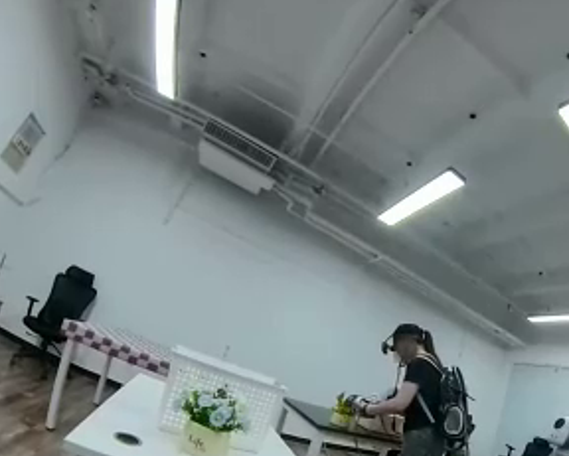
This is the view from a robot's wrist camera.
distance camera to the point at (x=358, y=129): 3.554 metres
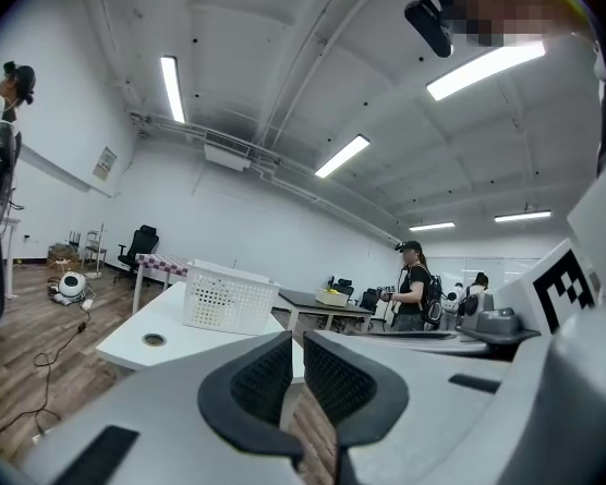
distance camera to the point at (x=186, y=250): 3.075 metres
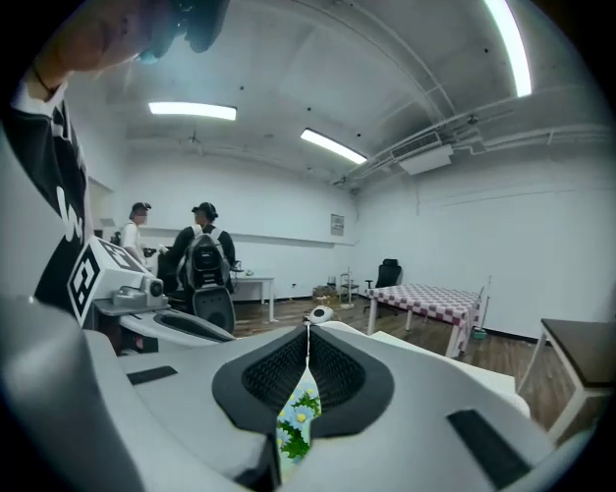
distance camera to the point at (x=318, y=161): 3.234 metres
